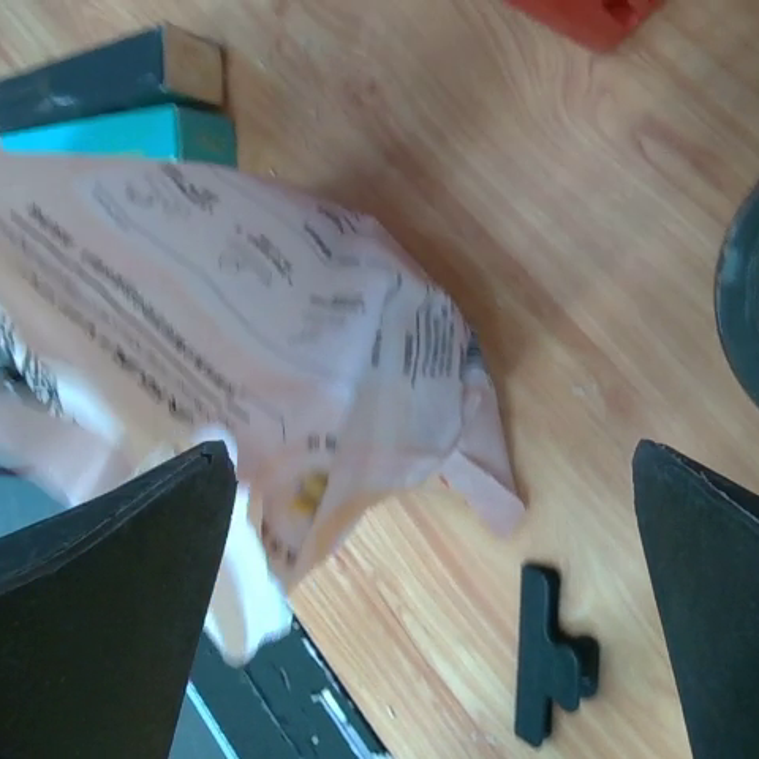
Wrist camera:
From the fingertips, how far forward (along the gripper axis) is the black clip located at (558, 660)?
Options: 0.14 m | 0.03 m | 0.06 m
-> 0.03 m
Could you tell me how far to the left or right the black clip located at (558, 660) is from the fingers?
Options: 0.07 m right | 0.07 m left
-> 0.07 m right
